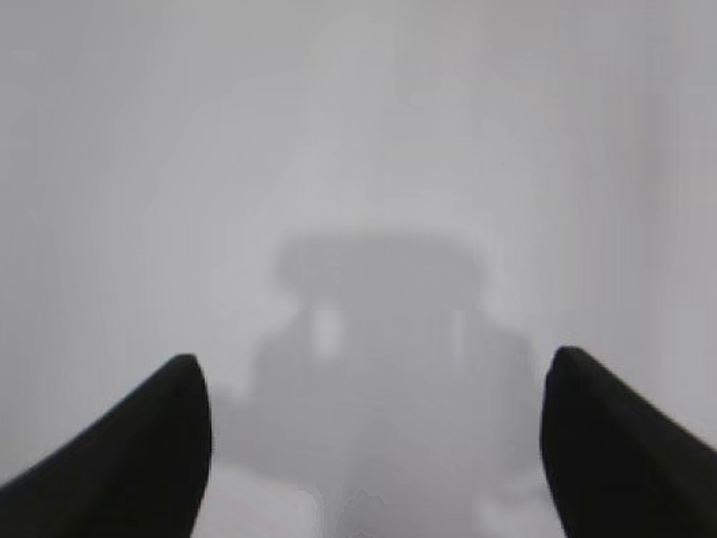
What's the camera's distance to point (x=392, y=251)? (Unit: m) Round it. About 0.28 metres.
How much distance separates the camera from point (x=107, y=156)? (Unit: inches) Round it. I'd say 12 inches.
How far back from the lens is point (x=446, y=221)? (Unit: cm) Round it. 28 centimetres from the camera.
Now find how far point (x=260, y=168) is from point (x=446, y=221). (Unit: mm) About 84 millimetres apart.
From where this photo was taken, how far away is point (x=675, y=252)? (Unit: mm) Point (x=675, y=252) sits about 270 millimetres away.
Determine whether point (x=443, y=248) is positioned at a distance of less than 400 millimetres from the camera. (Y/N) Y
